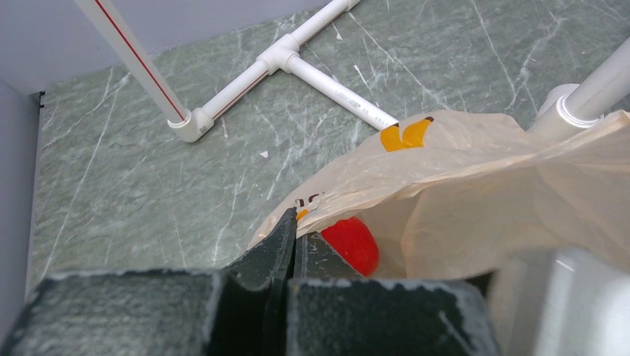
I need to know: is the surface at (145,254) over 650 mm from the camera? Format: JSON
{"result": false}
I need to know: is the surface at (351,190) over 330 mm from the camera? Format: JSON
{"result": false}
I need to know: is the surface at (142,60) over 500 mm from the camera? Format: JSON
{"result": false}
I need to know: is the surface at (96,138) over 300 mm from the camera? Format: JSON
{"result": true}
